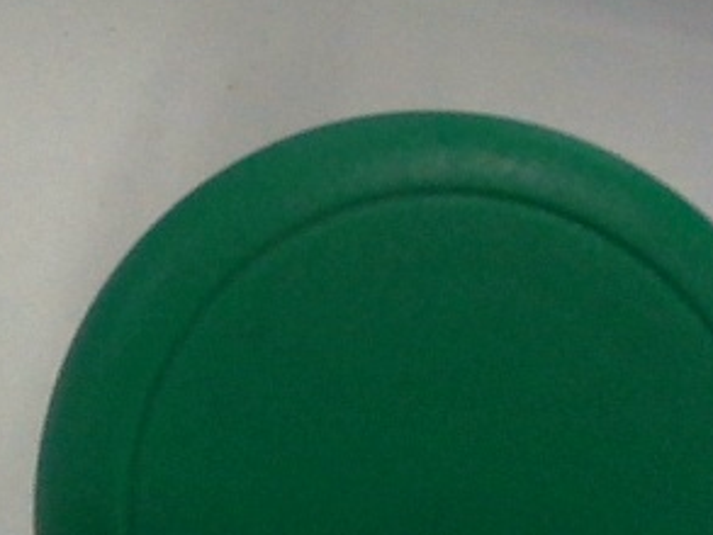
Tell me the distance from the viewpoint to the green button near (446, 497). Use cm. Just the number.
6.7
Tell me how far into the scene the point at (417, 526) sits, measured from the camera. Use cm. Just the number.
6.7
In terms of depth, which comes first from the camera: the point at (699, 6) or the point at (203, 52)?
point at (203, 52)
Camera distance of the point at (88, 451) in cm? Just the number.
6.7
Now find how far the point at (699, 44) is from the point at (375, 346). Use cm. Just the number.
35.9
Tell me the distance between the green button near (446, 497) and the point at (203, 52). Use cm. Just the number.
29.8
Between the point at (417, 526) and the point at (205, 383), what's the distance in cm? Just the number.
1.7
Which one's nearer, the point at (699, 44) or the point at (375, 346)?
point at (375, 346)
